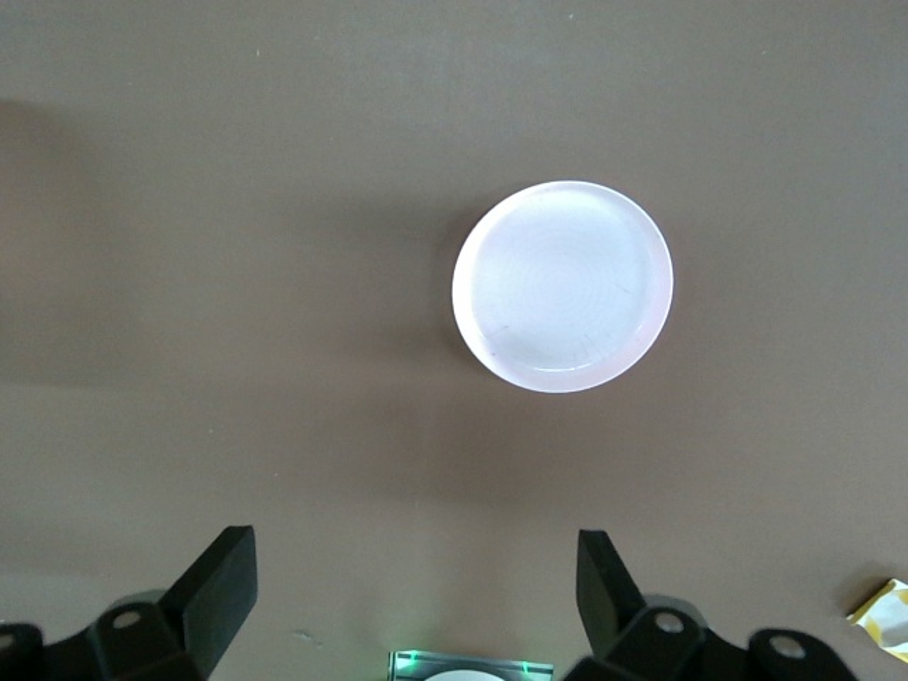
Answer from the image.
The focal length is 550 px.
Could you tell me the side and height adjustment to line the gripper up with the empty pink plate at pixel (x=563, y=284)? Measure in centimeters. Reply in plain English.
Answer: Relative to where the gripper currently aims, the empty pink plate lies 10.5 centimeters to the right and 7.4 centimeters up.
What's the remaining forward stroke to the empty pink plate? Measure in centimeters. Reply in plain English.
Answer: In the pointing direction, the distance still to close between the jaws and the empty pink plate is 31.6 centimeters.
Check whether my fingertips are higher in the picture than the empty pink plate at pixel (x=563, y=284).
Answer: No.
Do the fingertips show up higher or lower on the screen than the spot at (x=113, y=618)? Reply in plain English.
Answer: In the shot, the fingertips appear higher than the spot at (x=113, y=618).
